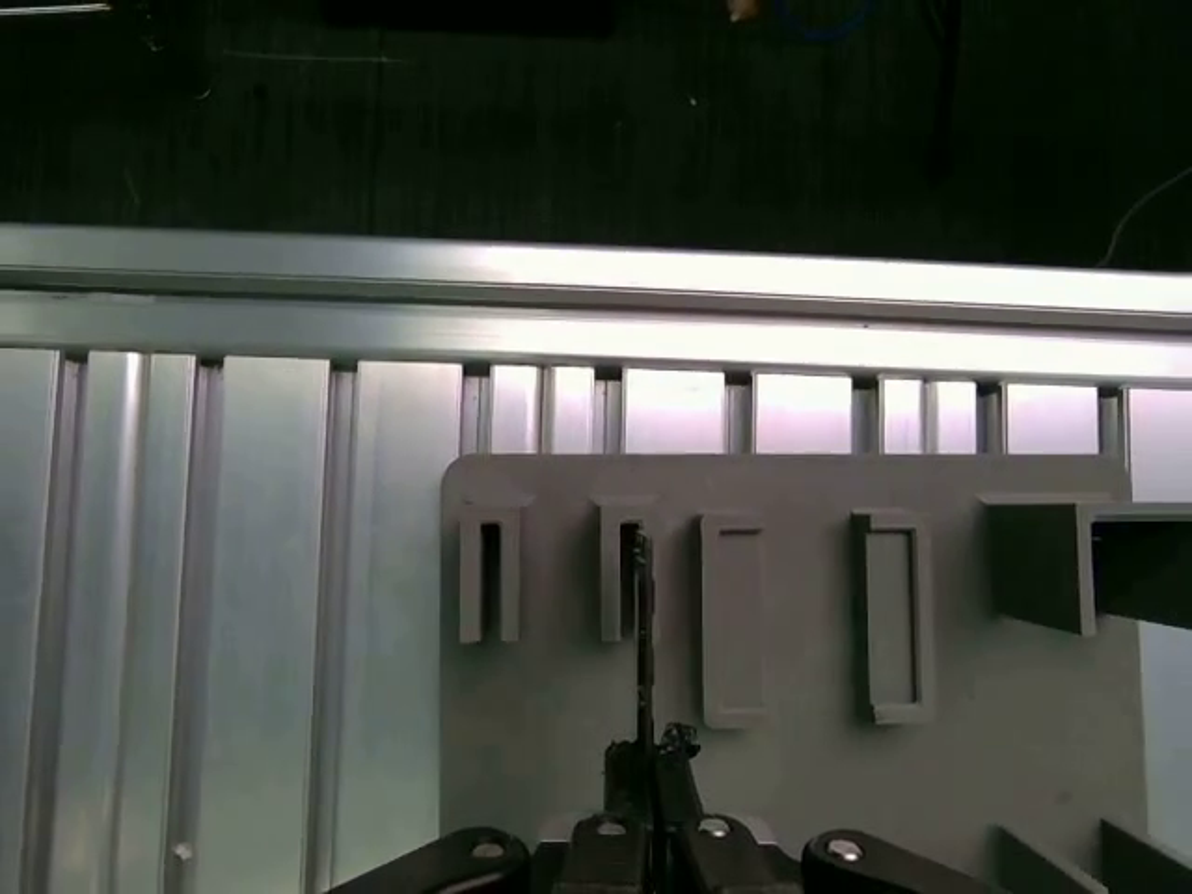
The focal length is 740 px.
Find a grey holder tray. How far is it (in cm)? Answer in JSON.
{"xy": [853, 671], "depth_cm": 21.5}
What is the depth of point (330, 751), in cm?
21.2
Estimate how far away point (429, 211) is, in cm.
103.3
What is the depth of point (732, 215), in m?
1.050
